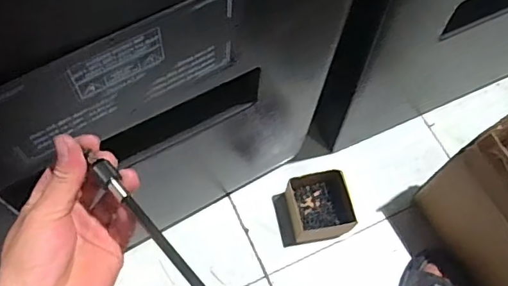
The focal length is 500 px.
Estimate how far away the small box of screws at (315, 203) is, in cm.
84.2
